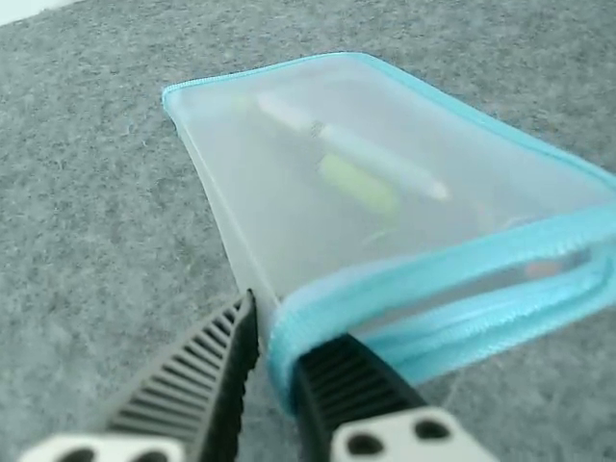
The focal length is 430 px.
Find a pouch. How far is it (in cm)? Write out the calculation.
Location: (290, 192)
Edge pixels: (230, 262), (532, 137)
Size in pixels = √((532 - 230)² + (262 - 137)²) = 327 px
Real size ≈ 16.4 cm
Distance from the camera = focal length · real size / size in pixels = 430 · 16.4 / 327 = 21.6 cm
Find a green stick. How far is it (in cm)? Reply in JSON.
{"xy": [358, 186], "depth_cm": 20.5}
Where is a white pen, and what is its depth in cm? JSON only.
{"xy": [361, 153], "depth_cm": 22.6}
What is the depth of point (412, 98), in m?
0.25
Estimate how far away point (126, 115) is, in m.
0.25
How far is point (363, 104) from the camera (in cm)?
25.1
